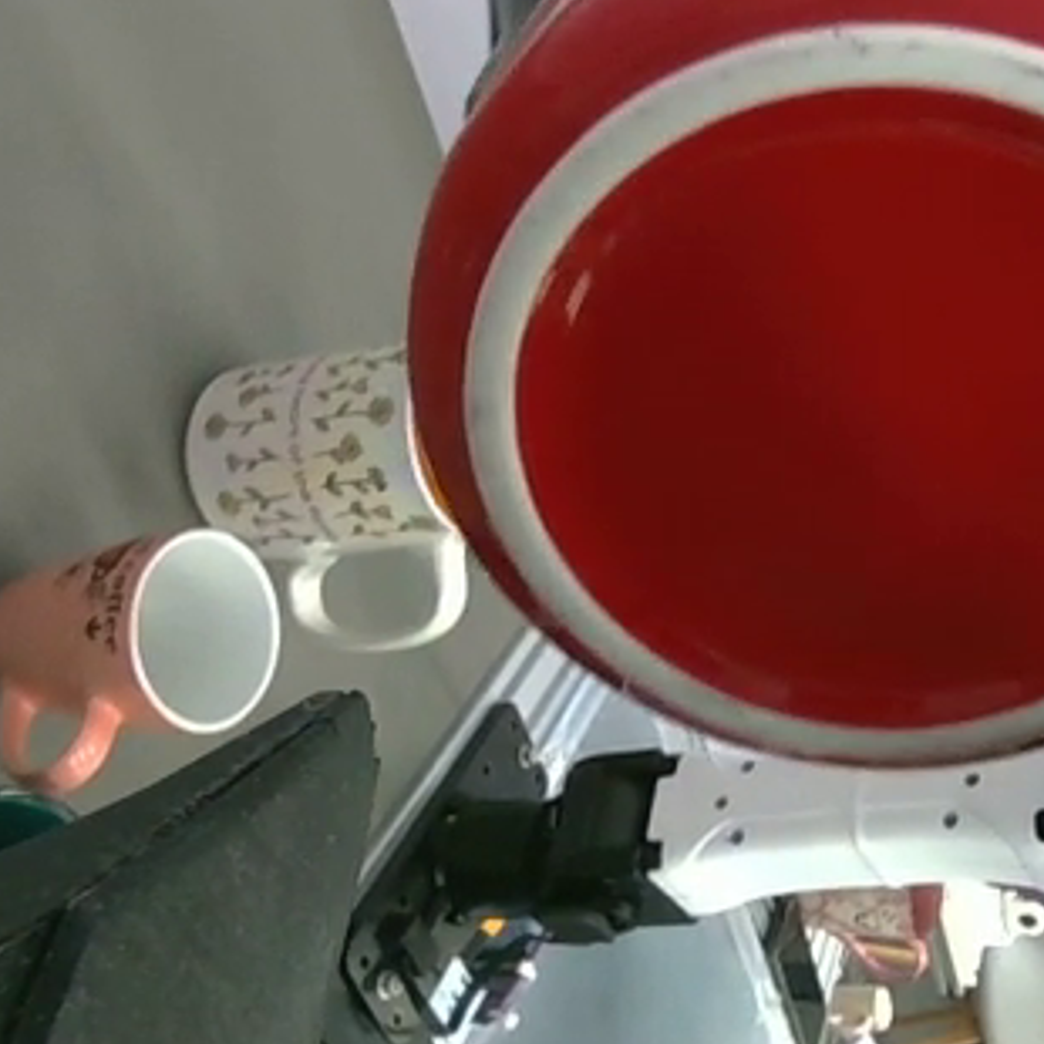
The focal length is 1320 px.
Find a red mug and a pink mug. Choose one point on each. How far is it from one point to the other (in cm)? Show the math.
Red mug: pixel (894, 284), depth ~ 10.2 cm
Pink mug: pixel (153, 631), depth ~ 43.4 cm
Gap in the image plane ~ 20.7 cm
Depth gap = 43.4 - 10.2 = 33.2 cm
Distance = sqrt(gap in the image plane**2 + depth gap**2) = sqrt(20.7**2 + 33.2**2) = 39.1 cm
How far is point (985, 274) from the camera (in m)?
0.101
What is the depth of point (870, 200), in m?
0.098
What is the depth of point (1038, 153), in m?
0.095
